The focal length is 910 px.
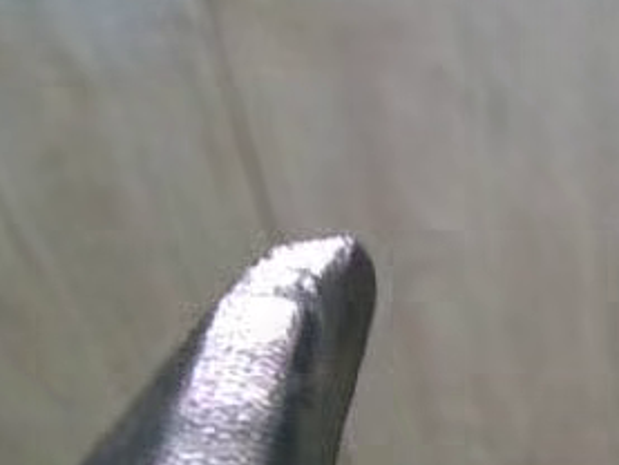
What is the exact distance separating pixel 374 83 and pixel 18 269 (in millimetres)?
312

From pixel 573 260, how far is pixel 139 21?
0.360 m

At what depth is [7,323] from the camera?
0.769 meters

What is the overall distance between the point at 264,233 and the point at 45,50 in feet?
0.641

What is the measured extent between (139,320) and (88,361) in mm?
68

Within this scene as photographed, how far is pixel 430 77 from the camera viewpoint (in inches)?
23.57

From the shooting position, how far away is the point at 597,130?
614 millimetres

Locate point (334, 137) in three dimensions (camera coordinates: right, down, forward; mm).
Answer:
(18, -65, 634)

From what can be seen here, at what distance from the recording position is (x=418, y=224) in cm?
67.7

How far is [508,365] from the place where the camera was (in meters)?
0.772

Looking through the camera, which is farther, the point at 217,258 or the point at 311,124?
the point at 217,258

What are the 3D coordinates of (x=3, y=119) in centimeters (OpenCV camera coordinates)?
(-20.0, -7.6, 64.6)

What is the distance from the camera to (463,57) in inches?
23.11

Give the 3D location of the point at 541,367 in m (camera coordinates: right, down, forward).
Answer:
(0.200, 0.118, 0.771)

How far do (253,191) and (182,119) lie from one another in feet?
0.239

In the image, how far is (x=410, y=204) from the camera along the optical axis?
0.667 metres

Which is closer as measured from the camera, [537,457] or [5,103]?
[5,103]

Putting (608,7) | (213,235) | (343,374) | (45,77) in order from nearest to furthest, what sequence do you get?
1. (343,374)
2. (608,7)
3. (45,77)
4. (213,235)

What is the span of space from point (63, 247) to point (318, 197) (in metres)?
0.194

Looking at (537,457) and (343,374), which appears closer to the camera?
(343,374)

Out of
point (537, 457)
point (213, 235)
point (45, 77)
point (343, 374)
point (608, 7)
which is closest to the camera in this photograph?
point (343, 374)

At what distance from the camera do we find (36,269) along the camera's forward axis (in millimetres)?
730

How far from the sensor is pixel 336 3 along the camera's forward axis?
0.571m
